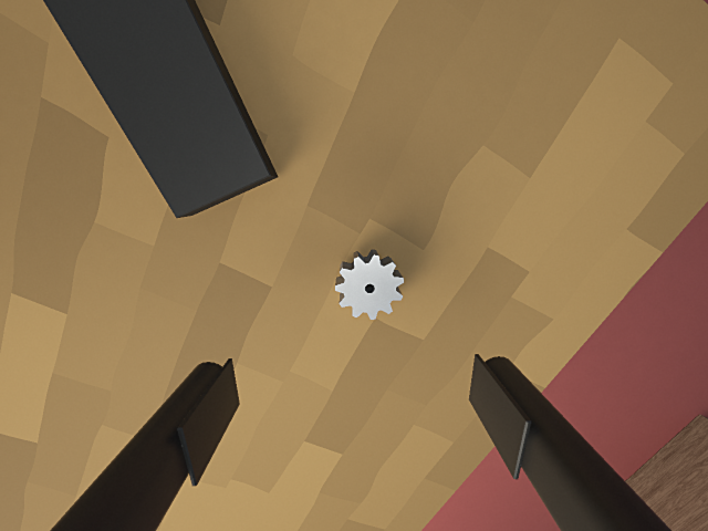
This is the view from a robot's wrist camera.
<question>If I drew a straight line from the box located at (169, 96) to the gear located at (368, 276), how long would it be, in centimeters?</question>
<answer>16.9 cm</answer>
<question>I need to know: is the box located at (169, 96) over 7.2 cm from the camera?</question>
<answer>yes</answer>
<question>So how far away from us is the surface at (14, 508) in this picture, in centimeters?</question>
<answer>27.7 cm</answer>
